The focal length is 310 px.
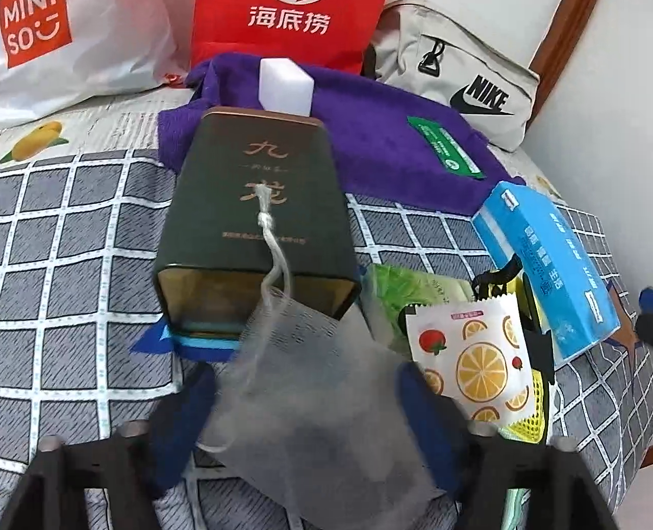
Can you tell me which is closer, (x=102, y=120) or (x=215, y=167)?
(x=215, y=167)

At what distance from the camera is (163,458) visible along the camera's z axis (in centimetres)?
5.9

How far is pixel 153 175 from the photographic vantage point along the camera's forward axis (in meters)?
0.187

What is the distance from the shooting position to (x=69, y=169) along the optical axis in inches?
6.30

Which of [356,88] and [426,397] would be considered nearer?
[426,397]

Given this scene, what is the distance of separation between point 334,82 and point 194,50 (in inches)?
7.21

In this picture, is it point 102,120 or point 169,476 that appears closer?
point 169,476

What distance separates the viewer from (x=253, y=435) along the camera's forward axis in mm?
116

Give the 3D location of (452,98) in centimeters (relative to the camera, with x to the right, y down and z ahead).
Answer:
(19.0, -24.9, 39.3)

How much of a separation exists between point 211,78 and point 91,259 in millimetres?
191

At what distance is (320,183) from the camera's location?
142 millimetres

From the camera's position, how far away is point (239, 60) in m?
0.308

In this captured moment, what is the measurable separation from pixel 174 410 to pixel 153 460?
18 millimetres

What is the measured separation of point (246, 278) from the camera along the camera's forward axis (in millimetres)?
108

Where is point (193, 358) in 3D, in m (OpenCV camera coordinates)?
(-0.064, 0.045, 0.137)

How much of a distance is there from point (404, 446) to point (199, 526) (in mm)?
98

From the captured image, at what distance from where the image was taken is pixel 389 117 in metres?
0.367

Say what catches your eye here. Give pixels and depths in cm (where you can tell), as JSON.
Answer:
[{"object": "dark green tin", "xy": [250, 216], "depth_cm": 11.8}, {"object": "green packet", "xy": [409, 288], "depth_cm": 16.9}, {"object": "white plastic bag", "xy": [57, 28]}, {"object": "fruit-print packet", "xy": [471, 359], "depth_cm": 12.1}, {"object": "grey mesh drawstring pouch", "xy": [323, 415]}]
